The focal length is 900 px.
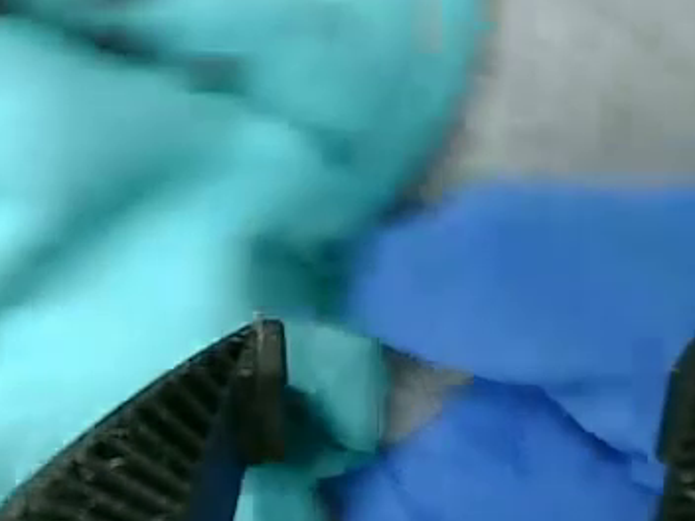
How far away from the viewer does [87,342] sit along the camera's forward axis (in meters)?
0.208

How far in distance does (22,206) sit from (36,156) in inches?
0.47

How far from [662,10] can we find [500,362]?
0.103m

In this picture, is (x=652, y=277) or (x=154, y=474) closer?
(x=154, y=474)

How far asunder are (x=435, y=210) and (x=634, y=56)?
0.067m

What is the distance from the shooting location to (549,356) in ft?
0.735

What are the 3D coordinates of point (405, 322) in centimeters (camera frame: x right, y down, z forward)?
(1.5, 1.6, 22.8)

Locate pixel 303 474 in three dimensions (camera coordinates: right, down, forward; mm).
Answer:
(-11, 53, 228)

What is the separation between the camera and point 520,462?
23.5 centimetres

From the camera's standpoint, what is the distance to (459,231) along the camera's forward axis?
22.9 centimetres

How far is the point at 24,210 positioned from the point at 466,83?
11.7 cm

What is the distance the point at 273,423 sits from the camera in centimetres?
12.5

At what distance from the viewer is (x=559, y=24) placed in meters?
0.237

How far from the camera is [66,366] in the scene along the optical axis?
0.209m

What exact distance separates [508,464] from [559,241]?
0.059 meters

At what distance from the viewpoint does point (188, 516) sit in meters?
0.095

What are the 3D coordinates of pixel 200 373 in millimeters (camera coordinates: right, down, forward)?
(-19, 15, 120)

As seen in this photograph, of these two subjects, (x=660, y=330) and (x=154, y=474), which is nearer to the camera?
(x=154, y=474)

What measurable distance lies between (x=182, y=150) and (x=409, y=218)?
0.062 metres

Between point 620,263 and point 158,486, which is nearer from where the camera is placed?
point 158,486

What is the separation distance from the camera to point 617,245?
0.752 feet
